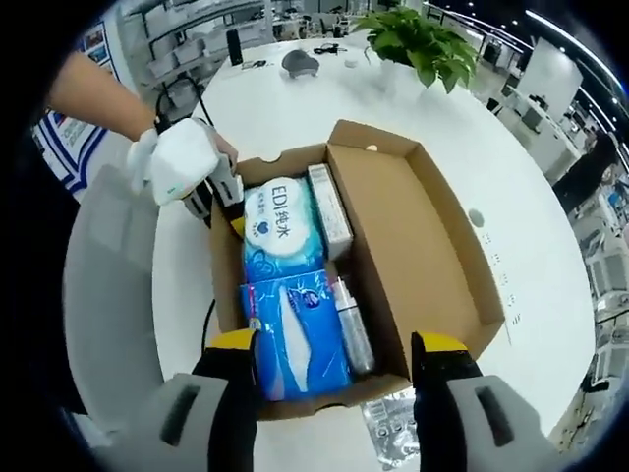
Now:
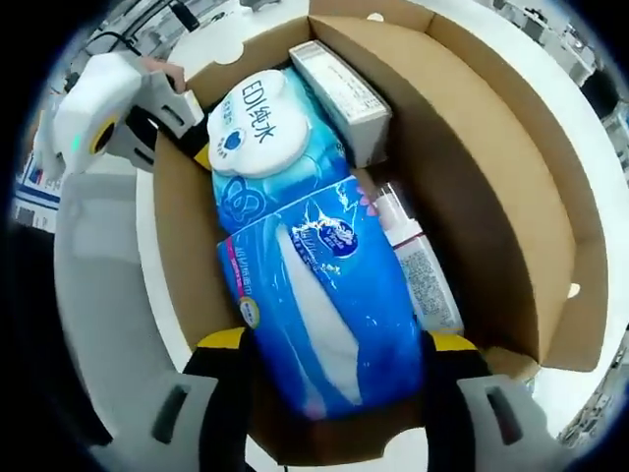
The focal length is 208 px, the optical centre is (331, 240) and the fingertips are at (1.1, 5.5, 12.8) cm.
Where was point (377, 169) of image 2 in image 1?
[340, 263]
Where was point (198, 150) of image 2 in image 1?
[234, 218]
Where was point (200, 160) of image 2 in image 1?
[235, 226]
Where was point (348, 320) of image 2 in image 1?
[308, 341]
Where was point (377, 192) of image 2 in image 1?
[336, 278]
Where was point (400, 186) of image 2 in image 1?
[349, 277]
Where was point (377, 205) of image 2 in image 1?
[334, 286]
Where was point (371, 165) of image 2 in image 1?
[338, 260]
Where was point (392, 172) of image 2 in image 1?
[348, 267]
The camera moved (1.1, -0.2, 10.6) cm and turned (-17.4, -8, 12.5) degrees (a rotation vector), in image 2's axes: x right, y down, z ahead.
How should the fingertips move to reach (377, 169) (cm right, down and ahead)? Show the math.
Match in image 1: (340, 263)
Lens distortion: too large to triangulate
Estimated depth ≈ 15.6 cm
Right of the camera ≈ 3.7 cm
Down from the camera ≈ -5.7 cm
Offset = (right, down, depth) − fingertips = (3.7, -5.7, 15.6) − (1.1, 5.5, 12.8) = (2.6, -11.2, 2.8) cm
Between the fingers? no
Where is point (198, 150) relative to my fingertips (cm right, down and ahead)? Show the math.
Match in image 1: (234, 218)
Lens distortion: too large to triangulate
Estimated depth ≈ 13.5 cm
Right of the camera ≈ -11.1 cm
Down from the camera ≈ -7.5 cm
Offset = (right, down, depth) − fingertips = (-11.1, -7.5, 13.5) − (1.1, 5.5, 12.8) = (-12.2, -13.0, 0.7) cm
Between the fingers? no
